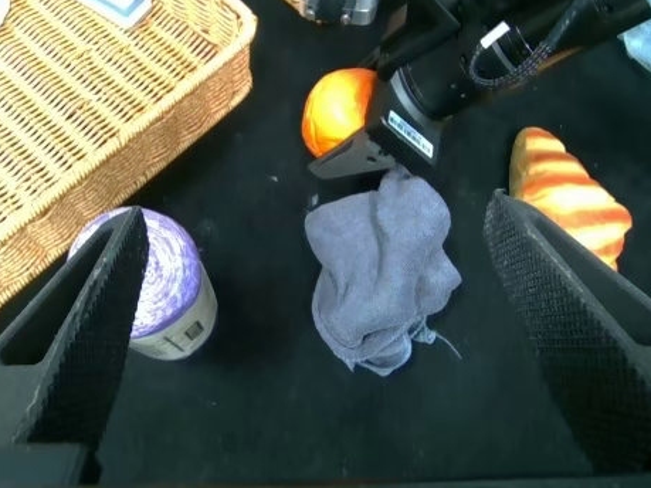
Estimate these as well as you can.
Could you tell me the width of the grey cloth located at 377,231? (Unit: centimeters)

8.9 cm.

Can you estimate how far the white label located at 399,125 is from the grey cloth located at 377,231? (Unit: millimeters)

67 mm.

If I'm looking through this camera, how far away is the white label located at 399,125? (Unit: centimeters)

26.7 cm.

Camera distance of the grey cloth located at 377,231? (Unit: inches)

11.5 in.

